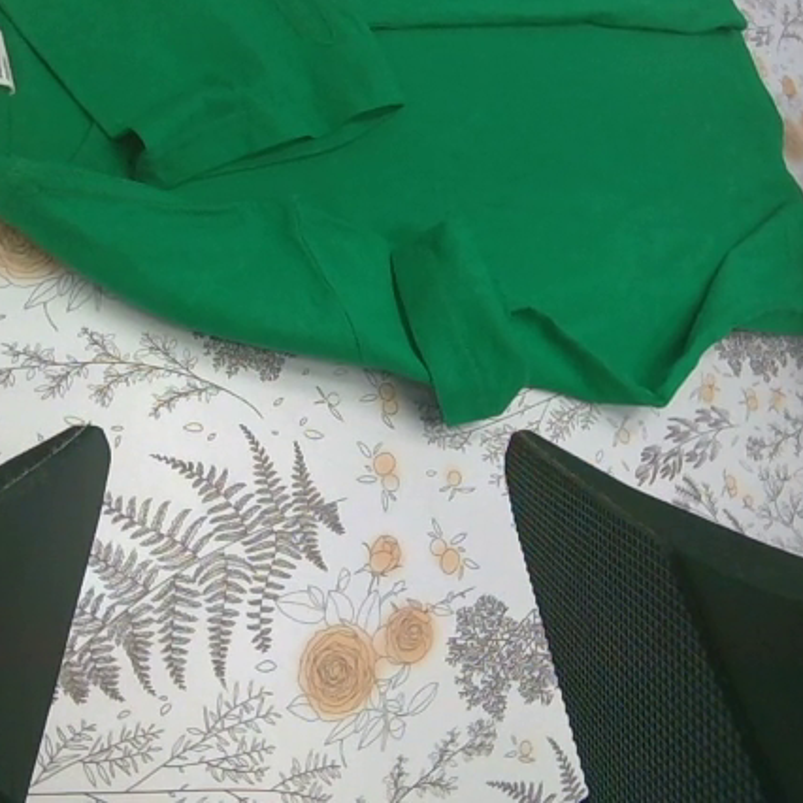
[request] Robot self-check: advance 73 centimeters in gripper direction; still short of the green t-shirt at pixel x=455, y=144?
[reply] no
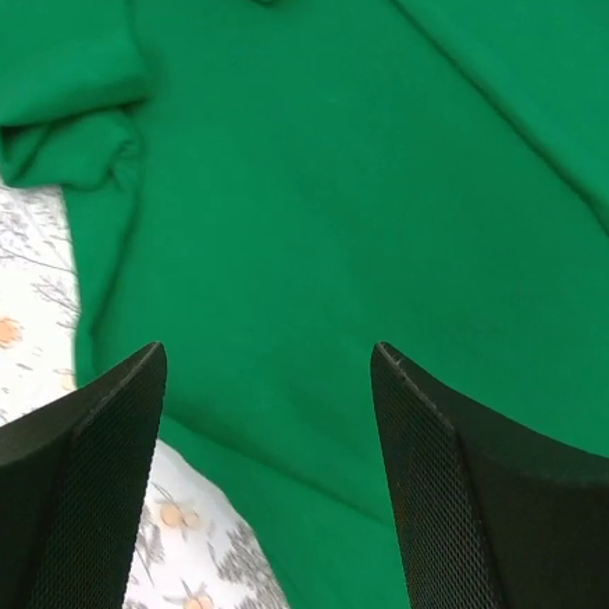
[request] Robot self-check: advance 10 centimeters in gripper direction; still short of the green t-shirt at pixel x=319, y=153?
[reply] yes
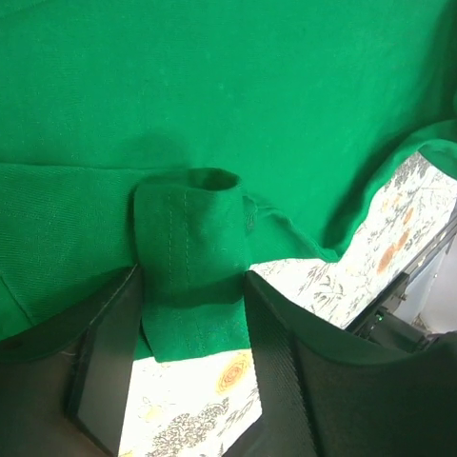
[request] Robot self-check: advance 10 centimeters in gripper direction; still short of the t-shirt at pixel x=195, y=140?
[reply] no
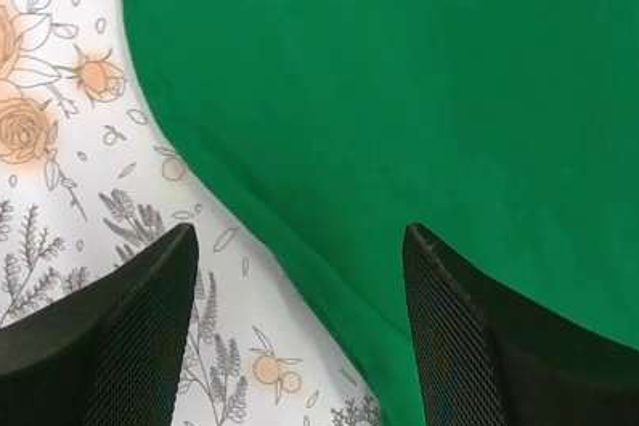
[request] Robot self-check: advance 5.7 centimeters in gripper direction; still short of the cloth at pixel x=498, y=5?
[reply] yes
